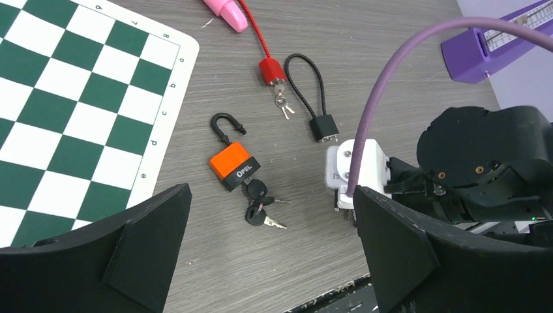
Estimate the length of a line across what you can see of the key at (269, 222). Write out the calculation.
True size ≈ 5.0 cm
Edges: (246, 212), (283, 228)
Size in the image = √((283 - 246)² + (228 - 212)²) = 40 px
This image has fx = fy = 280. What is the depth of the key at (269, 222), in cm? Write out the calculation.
Distance = focal length · true size / size in the image = 280 · 5.0 / 40 = 35.0 cm
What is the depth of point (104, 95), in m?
0.295
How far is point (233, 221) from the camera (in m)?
0.321
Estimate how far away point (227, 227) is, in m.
0.316
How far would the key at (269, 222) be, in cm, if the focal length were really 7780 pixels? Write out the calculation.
Distance = focal length · true size / size in the image = 7780 · 5.0 / 40 = 972.5 cm
